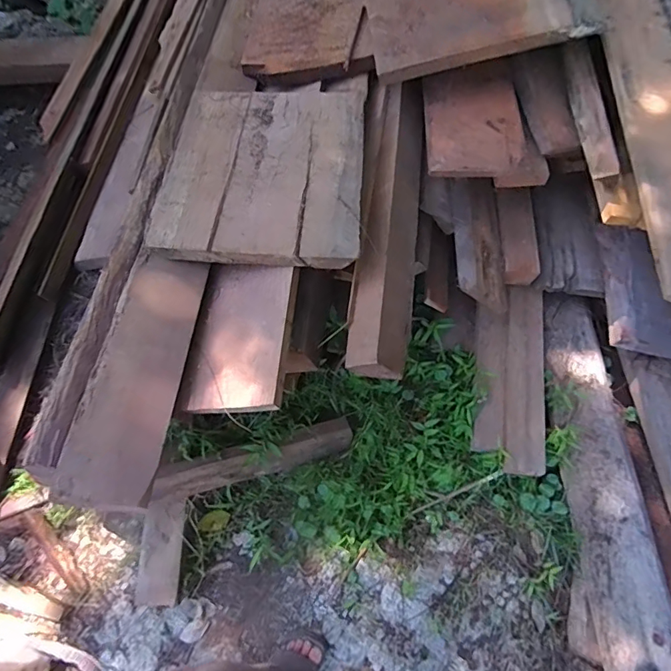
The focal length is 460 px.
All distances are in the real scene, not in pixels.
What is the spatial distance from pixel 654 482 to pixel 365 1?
5.312ft

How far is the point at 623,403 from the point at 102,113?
6.932 ft

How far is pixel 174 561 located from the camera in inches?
44.32

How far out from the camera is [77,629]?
113.6cm

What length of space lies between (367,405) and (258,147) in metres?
0.784

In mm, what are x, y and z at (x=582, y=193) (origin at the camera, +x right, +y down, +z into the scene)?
(789, -452, 1467)

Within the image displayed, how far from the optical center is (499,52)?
1.124m

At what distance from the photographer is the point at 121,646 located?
3.682 ft

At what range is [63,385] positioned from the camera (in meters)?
0.935

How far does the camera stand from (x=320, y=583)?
1.182 m

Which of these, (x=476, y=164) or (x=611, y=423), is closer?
(x=476, y=164)

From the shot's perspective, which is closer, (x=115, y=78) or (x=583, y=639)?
(x=583, y=639)

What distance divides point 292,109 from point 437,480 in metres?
1.098

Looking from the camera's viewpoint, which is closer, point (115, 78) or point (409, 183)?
point (409, 183)

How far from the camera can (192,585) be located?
1.156 m

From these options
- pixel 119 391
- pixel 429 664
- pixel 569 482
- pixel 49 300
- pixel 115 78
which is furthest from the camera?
pixel 115 78

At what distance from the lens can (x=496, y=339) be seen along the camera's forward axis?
4.662 feet

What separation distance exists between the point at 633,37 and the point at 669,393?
0.969 m

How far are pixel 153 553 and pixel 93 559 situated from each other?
210 millimetres

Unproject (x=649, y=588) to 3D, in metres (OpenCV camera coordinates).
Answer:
(0.766, 0.616, 1.120)

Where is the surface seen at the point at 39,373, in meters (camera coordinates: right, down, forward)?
(-0.915, 0.118, 1.419)

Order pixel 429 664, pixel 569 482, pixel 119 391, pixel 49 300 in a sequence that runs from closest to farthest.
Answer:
pixel 119 391 < pixel 429 664 < pixel 569 482 < pixel 49 300

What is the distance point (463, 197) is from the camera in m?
1.355
